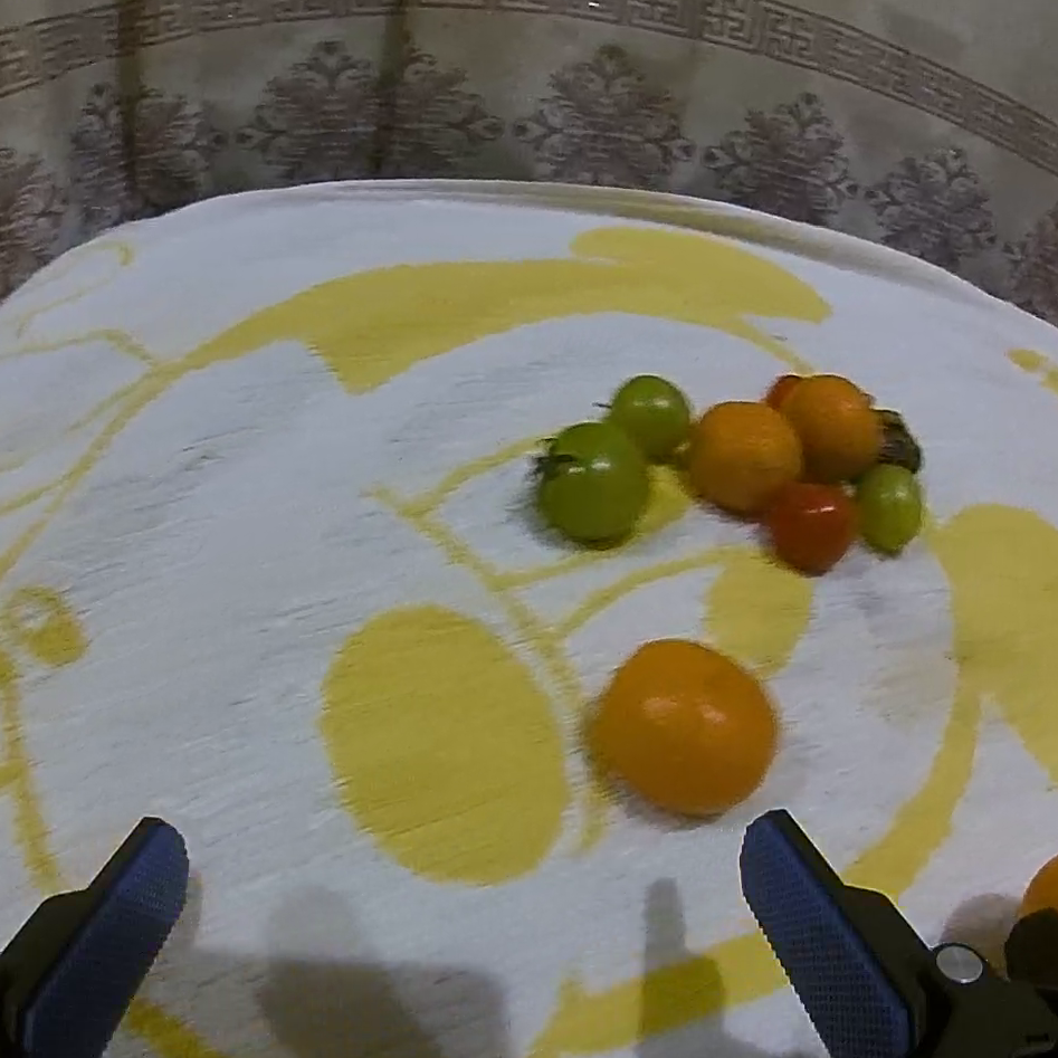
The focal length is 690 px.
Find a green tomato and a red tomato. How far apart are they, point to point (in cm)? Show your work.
Green tomato: at (590, 474), depth ≈ 18.8 cm
Red tomato: at (813, 520), depth ≈ 18.9 cm
Gap in the image plane ≈ 7.2 cm
Depth gap = 18.9 − 18.8 = 0.1 cm
Total distance = √(gap in the image plane² + depth gap²) = √(7.2² + 0.1²) = 7.2 cm
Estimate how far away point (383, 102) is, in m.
0.397
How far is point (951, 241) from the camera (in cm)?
43.0
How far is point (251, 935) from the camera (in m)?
0.128
